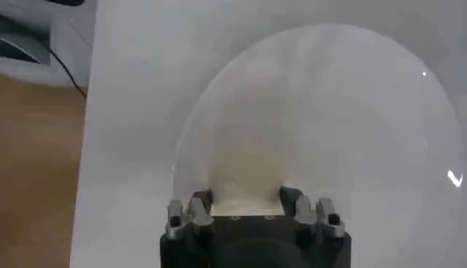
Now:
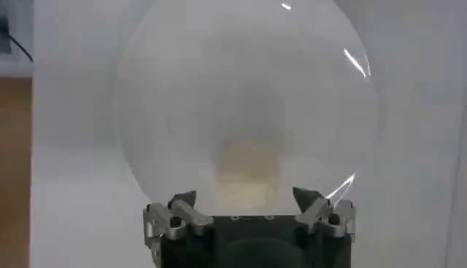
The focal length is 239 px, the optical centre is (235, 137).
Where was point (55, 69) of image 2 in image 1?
[108, 129]
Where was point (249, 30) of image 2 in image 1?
[324, 93]
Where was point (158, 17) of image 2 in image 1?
[228, 79]
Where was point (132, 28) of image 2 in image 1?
[194, 85]
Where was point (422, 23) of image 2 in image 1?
out of view
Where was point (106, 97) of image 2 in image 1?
[159, 162]
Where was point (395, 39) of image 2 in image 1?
out of view
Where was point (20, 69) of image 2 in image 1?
[56, 79]
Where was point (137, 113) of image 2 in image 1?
[194, 185]
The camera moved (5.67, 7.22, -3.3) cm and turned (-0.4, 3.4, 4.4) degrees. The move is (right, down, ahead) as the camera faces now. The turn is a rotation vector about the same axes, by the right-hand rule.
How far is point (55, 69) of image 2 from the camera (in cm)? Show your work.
Same point in image 1: (108, 129)
Lens distortion: small
Without the rotation = (108, 129) rotated by (0.4, -3.4, -4.4) degrees = (89, 138)
Shift in y = 138 - 69 = 69 px
Pixels from centre = 138 - 137 = 1 px
Depth = (focal length * move down - pixels from centre * move ahead) / shift = (239 * 7.22 - 1 * (-3.3)) / 69 = (1725.58 - (-3.3)) / 69 = 1728.88 / 69 = 25.1 cm
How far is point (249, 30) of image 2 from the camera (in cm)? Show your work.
Same point in image 1: (324, 93)
Lens distortion: small
Without the rotation = (324, 93) rotated by (0.4, -3.4, -4.4) degrees = (305, 86)
Shift in x = 305 - 249 = 56 px
Pixels from centre = 305 - 235 = 70 px
Depth = (focal length * move right - pixels from centre * move ahead) / shift = (239 * 5.67 - 70 * (-3.3)) / 56 = (1355.13 - (-231)) / 56 = 1586.13 / 56 = 28.3 cm
